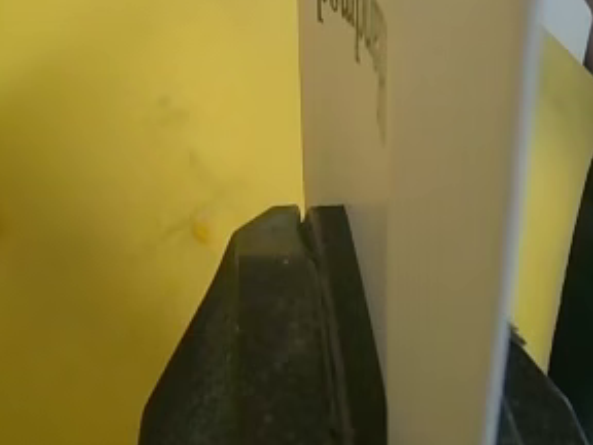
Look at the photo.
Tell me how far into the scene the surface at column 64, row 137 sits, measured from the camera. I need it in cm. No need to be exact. 14 centimetres
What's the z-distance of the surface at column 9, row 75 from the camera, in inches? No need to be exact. 5 inches
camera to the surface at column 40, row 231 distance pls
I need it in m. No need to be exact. 0.12 metres
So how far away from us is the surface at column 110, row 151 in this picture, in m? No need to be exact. 0.14 metres
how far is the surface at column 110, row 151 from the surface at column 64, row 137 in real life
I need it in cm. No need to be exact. 1 centimetre
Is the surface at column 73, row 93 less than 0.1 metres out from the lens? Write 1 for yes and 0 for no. 0
